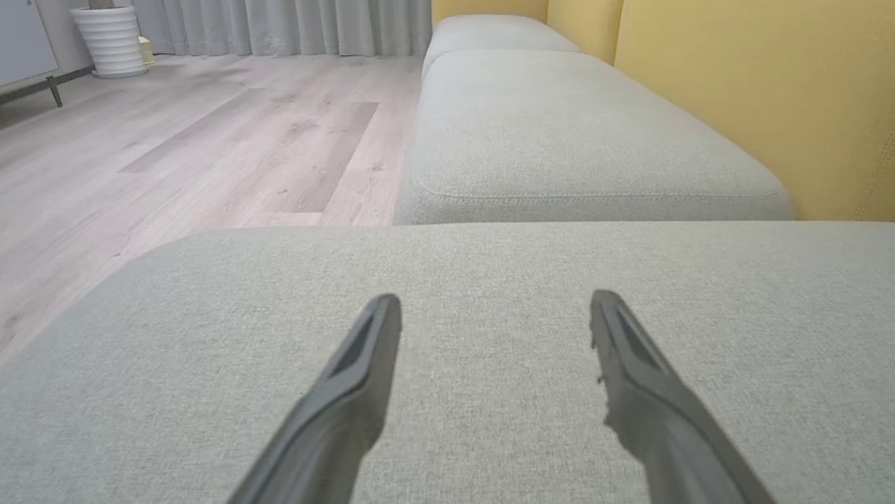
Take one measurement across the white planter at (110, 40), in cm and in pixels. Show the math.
Physical span ≈ 28.8 cm
Edge pixels: (87, 45), (139, 34)
Apparent span = √((139 − 87)² + (45 − 34)²) = 53 px
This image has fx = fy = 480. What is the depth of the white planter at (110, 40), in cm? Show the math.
Distance = focal length × physical span ÷ apparent span = 480 × 28.8 ÷ 53 = 260.8 cm
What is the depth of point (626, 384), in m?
0.08
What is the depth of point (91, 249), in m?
1.12
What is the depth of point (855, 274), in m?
0.38
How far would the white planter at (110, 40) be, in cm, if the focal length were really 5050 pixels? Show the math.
Distance = focal length × physical span ÷ apparent span = 5050 × 28.8 ÷ 53 = 2744.2 cm
